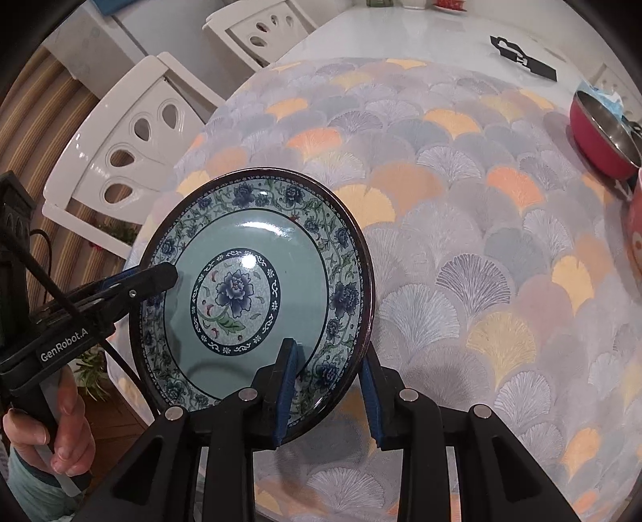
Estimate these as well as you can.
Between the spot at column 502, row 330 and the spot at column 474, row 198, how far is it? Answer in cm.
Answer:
10.2 cm
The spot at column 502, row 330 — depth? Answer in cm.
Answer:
13.2 cm
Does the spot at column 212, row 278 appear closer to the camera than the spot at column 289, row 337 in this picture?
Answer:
no
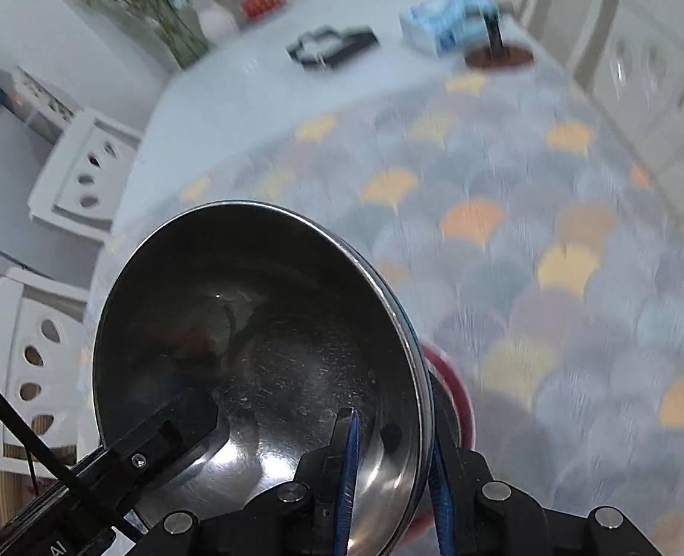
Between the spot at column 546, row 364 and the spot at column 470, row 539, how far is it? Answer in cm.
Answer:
21.4 cm
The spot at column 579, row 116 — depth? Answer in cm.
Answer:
30.6 cm
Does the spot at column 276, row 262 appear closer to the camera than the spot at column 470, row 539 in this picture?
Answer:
no
